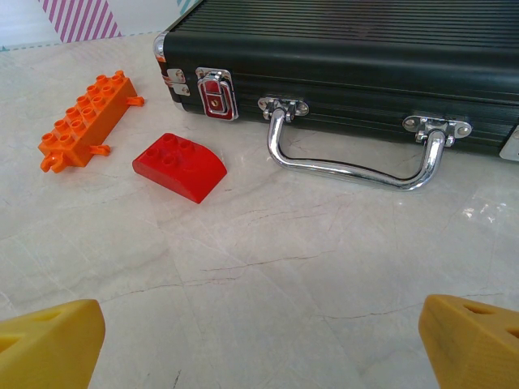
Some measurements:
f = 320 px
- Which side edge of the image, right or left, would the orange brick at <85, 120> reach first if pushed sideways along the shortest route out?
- left
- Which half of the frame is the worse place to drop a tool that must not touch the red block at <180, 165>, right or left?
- left
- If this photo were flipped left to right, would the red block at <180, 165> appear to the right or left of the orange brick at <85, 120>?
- left
